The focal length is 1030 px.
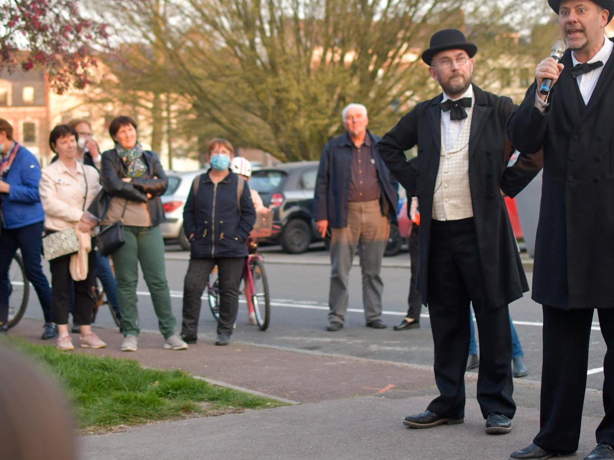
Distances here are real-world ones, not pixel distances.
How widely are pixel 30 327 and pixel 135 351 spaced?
2370 millimetres

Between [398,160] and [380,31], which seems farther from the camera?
[380,31]

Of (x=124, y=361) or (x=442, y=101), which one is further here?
(x=124, y=361)

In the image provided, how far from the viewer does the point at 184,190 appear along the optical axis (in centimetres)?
2182

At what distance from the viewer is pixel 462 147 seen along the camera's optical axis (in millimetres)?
5411

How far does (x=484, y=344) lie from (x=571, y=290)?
991 mm

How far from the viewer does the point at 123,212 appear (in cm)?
847

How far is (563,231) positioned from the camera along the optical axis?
4580 millimetres

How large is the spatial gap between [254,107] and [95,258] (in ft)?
69.6

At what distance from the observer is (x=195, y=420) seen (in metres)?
5.77

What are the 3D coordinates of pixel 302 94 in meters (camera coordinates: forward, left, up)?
(28.17, 0.11, 3.72)

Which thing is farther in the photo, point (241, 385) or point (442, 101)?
point (241, 385)

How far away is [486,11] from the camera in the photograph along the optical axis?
28530mm

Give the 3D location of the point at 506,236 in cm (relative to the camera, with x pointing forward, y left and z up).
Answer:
(538, -103, -4)

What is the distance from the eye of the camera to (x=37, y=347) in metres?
8.13

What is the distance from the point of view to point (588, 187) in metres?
4.47

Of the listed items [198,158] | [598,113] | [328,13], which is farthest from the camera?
[198,158]

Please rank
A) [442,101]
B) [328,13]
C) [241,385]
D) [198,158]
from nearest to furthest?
[442,101]
[241,385]
[328,13]
[198,158]

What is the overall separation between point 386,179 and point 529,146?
545 centimetres

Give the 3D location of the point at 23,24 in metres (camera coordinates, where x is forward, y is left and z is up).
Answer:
(9.73, 2.69, 1.95)

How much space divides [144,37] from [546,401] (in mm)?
25863

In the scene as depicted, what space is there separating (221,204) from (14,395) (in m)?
8.24

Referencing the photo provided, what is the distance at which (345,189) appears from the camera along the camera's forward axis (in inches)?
396
